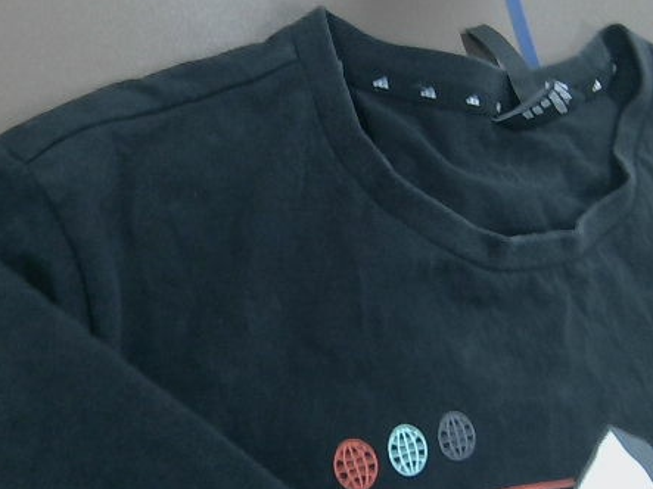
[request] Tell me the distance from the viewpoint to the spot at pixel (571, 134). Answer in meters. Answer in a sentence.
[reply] Measured from the camera, the spot at pixel (571, 134) is 0.343 m away.
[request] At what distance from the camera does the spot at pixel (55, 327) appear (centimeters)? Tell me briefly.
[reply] The spot at pixel (55, 327) sits 19.7 cm from the camera.
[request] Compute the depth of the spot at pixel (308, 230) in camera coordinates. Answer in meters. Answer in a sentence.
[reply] Relative to the camera, the spot at pixel (308, 230) sits at a depth of 0.267 m.
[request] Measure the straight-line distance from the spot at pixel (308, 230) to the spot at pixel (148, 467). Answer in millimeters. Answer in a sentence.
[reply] The 3D distance between the spot at pixel (308, 230) and the spot at pixel (148, 467) comes to 116 mm.
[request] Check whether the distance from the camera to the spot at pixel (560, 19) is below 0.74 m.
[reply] Yes
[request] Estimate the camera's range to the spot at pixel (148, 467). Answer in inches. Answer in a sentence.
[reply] In this image, the depth of the spot at pixel (148, 467) is roughly 7.1 in.
